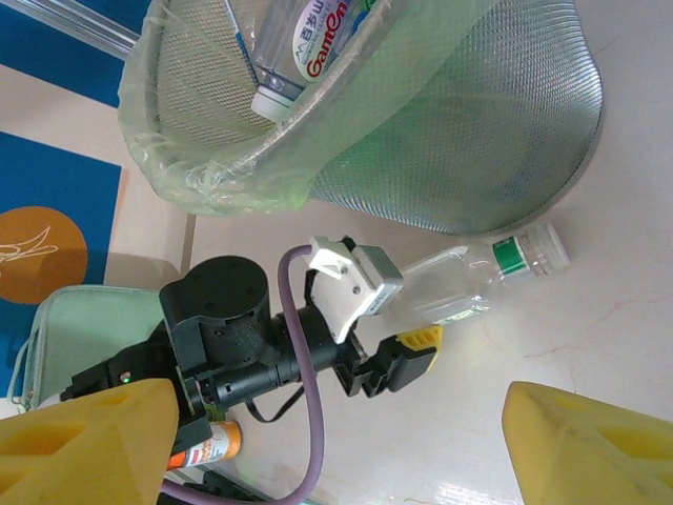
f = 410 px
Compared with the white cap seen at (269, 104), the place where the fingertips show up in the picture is lower.
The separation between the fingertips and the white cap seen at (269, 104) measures 9 inches.
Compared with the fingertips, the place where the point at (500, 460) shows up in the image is lower.
